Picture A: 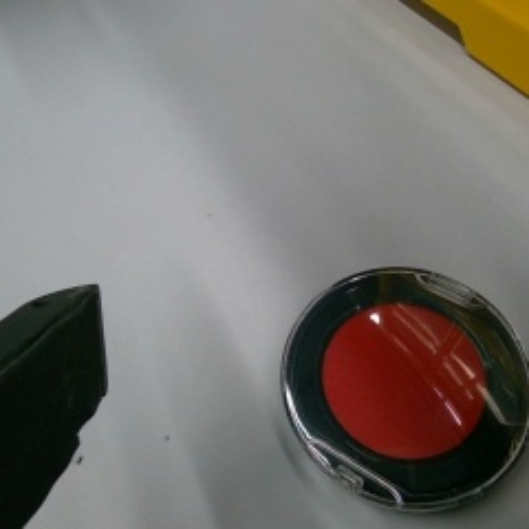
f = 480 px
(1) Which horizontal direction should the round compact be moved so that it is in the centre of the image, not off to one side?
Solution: left
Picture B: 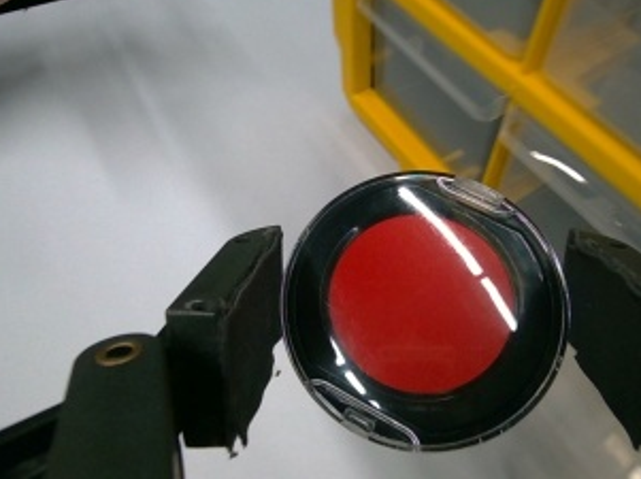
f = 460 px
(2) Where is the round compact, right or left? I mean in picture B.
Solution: right
